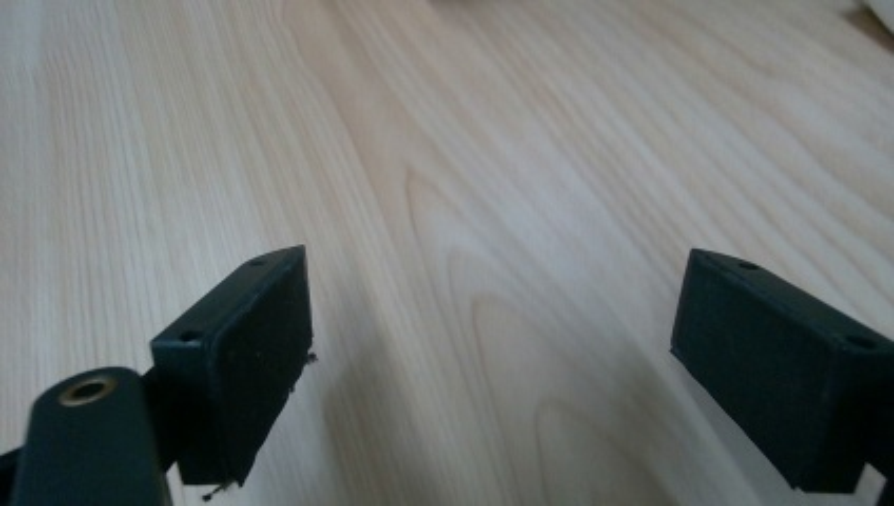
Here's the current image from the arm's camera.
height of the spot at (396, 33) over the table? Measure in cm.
0
